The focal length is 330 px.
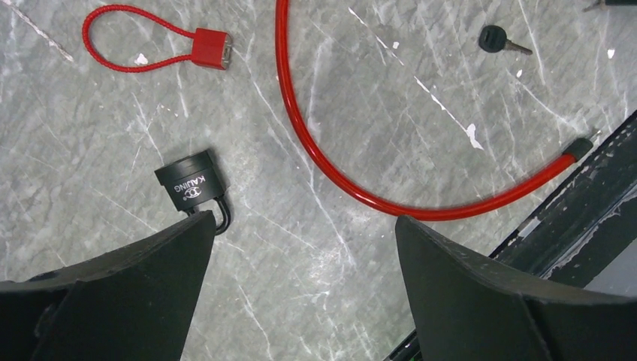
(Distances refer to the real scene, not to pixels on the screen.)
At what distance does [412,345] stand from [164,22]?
1.509ft

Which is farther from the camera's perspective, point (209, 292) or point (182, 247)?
point (209, 292)

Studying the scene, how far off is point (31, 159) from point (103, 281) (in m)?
0.360

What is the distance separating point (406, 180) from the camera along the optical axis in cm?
36.6

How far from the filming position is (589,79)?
14.20 inches

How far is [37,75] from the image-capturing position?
318 millimetres

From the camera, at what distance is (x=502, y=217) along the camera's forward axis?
0.384 metres

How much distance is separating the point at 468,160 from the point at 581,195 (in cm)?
15.1

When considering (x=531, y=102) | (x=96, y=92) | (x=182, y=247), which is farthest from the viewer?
(x=531, y=102)

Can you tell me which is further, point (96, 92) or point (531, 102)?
point (531, 102)

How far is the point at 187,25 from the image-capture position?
0.320 meters

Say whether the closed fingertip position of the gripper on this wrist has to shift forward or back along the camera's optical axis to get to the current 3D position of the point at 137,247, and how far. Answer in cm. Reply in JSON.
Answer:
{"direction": "back", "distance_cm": 5.1}

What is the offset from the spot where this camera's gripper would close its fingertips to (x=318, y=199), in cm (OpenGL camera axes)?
(0.7, -0.2, -21.3)

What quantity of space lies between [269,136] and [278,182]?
5.0cm

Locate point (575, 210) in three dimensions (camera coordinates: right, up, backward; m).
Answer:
(0.311, -0.033, -0.387)

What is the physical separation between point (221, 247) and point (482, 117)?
0.326 m

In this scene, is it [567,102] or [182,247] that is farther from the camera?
[567,102]

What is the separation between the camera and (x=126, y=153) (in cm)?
33.8

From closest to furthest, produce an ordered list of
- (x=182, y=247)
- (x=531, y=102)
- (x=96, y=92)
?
(x=182, y=247), (x=96, y=92), (x=531, y=102)

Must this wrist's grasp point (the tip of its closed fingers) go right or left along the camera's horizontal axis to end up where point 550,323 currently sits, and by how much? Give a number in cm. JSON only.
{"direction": "right", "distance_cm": 4.4}

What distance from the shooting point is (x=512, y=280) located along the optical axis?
0.077m

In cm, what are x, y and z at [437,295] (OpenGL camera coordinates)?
(3.7, -3.5, -9.9)

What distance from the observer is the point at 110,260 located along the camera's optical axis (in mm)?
88

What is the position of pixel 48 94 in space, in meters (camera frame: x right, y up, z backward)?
(-0.270, 0.088, -0.322)

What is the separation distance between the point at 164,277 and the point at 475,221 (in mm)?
365

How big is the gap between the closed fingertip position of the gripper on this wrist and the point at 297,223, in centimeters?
21.9

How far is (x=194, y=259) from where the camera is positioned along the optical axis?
127 mm
